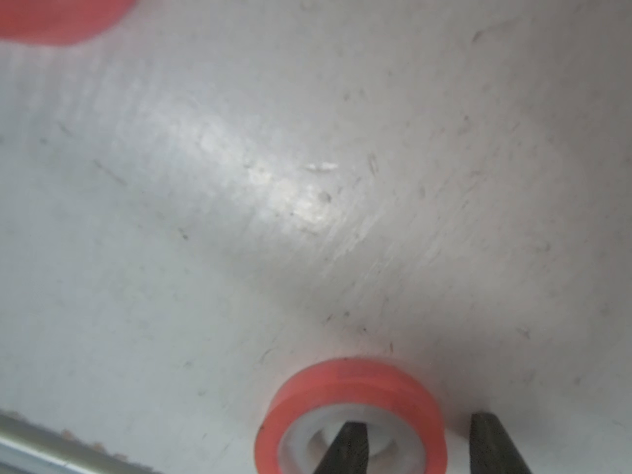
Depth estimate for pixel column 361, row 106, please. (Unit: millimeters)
62 millimeters
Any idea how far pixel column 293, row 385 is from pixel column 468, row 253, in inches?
2.0 inches
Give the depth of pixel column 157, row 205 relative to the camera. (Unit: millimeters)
77 millimeters
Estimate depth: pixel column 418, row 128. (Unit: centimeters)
6.1 centimeters
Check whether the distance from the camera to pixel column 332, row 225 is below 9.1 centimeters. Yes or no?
yes
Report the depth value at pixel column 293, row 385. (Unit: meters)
0.084 meters
